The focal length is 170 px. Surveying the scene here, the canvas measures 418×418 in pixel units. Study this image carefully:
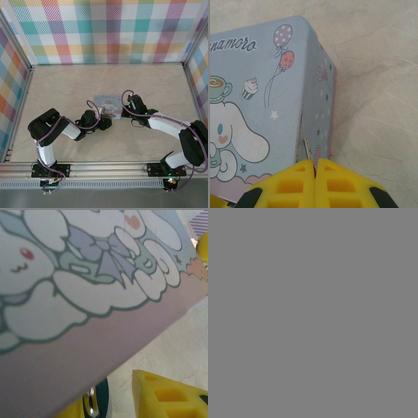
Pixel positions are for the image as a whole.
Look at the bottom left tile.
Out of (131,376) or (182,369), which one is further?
(182,369)

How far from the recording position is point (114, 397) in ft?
0.375

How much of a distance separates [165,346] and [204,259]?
96 mm

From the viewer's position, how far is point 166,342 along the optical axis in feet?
0.588

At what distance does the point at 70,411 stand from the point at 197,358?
0.203 m

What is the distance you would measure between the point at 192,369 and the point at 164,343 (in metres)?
0.054

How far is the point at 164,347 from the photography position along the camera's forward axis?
0.569 ft

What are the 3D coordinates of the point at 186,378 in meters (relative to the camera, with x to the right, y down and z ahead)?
(0.088, 0.069, 0.177)

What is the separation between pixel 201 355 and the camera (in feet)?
0.724

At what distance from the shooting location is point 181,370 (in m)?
0.177

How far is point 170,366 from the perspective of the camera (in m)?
0.168

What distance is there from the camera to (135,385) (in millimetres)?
84

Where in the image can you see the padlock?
[97,404]

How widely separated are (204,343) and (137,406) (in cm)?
20.7

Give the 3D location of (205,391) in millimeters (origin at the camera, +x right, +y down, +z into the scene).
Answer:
(40, 31, 66)

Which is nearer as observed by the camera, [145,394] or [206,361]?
[145,394]

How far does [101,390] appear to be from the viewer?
3.99 inches

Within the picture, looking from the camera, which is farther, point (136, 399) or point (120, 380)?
point (120, 380)
